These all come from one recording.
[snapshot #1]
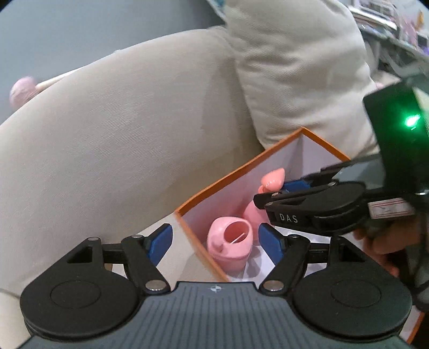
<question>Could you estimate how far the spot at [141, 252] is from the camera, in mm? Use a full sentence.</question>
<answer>The range from the camera to the spot at [141, 252] is 82 mm.</answer>
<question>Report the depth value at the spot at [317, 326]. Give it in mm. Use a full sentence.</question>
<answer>Relative to the camera, the spot at [317, 326] sits at a depth of 38 mm.</answer>
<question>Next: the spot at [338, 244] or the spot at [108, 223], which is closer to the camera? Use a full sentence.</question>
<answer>Out of the spot at [338, 244] and the spot at [108, 223], closest to the camera is the spot at [338, 244].</answer>
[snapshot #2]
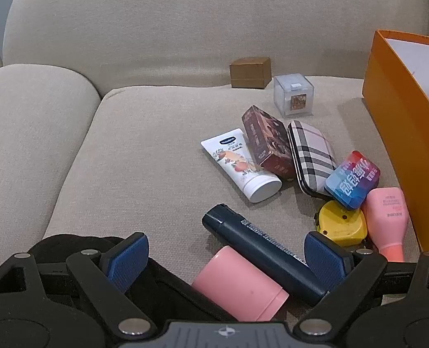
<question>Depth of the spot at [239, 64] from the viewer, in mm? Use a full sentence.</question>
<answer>The spot at [239, 64] lies at roughly 484 mm from the camera.</answer>
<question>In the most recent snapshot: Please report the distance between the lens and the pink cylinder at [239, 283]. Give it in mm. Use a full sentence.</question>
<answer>The distance between the lens and the pink cylinder at [239, 283] is 233 mm.</answer>
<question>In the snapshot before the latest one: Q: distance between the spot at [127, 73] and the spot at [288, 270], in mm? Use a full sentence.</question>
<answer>In the real scene, the spot at [127, 73] and the spot at [288, 270] are separated by 343 mm, point to point.</answer>
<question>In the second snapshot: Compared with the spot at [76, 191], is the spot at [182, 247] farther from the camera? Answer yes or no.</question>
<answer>No.</answer>
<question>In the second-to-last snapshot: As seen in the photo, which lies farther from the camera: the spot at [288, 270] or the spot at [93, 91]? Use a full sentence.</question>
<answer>When the spot at [288, 270] and the spot at [93, 91] are compared by camera distance, the farther is the spot at [93, 91].</answer>
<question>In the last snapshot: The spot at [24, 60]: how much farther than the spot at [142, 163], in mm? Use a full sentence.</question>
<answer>The spot at [24, 60] is farther from the camera than the spot at [142, 163] by 145 mm.</answer>
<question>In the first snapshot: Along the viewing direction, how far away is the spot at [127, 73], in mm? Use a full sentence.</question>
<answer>The distance from the camera to the spot at [127, 73] is 278 mm.</answer>
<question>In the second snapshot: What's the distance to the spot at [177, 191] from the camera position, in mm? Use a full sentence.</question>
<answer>The estimated depth of the spot at [177, 191] from the camera is 366 mm.</answer>
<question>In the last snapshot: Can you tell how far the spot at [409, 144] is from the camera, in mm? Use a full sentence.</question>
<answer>Seen from the camera, the spot at [409, 144] lies at a depth of 305 mm.</answer>
